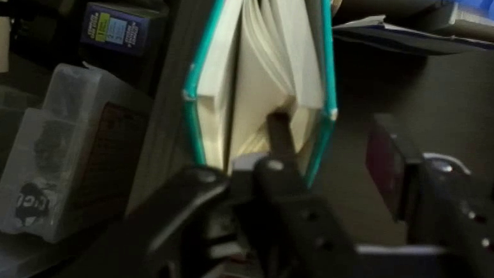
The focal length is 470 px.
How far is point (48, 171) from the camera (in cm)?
33.6
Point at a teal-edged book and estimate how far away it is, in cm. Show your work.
Location: (261, 73)
Endpoints: (205, 31), (330, 23)
Apparent span = √((330 − 205)² + (31 − 23)²) = 125 px
Actual span ≈ 4.4 cm
Depth = focal length × actual span / apparent span = 470 × 4.4 / 125 = 16.5 cm
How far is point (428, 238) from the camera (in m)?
0.128
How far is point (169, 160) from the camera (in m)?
0.197
